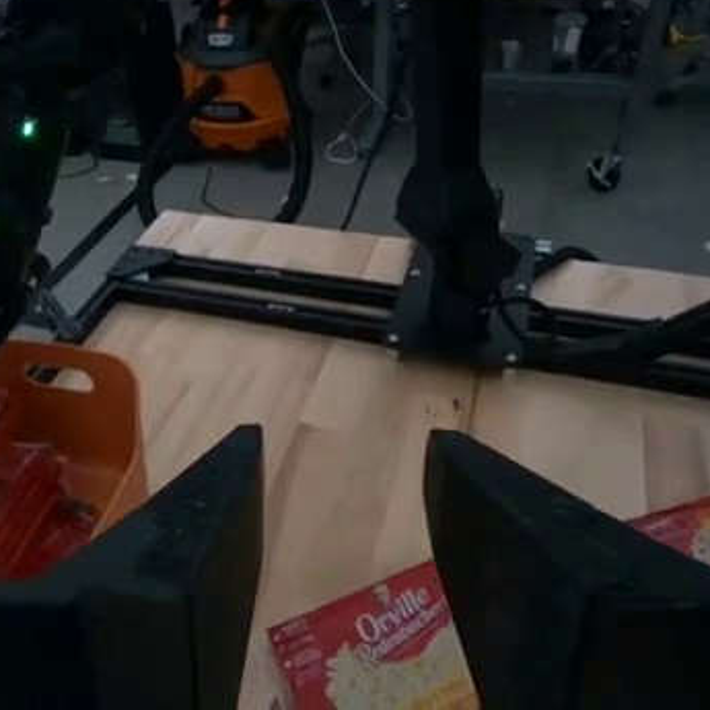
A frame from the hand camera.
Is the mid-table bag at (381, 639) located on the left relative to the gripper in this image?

no

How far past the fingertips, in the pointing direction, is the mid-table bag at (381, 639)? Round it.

10 in

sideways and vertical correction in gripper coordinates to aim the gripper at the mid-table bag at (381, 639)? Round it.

2 in to the right, 11 in down

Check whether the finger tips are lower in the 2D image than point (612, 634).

no

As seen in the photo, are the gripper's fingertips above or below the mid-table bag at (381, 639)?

above

